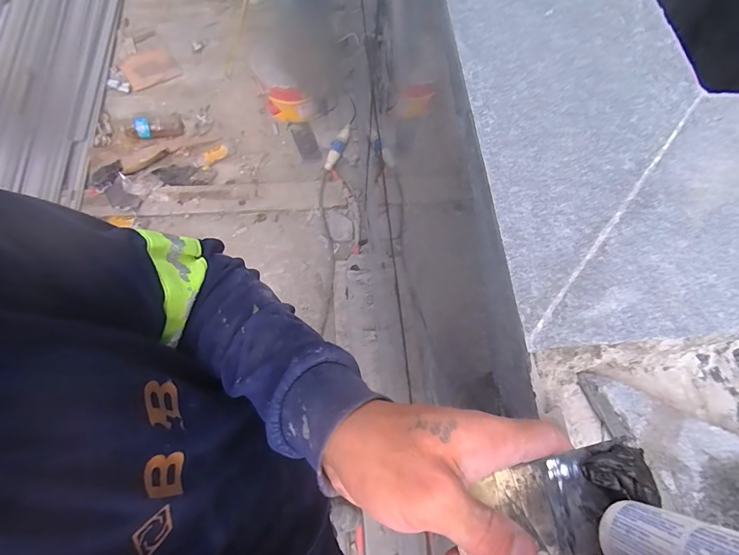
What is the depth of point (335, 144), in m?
1.623
